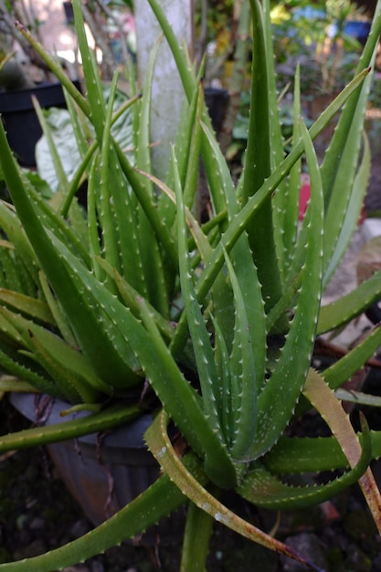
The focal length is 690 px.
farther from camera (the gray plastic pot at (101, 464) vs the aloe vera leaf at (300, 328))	The gray plastic pot.
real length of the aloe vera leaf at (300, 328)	319 mm.
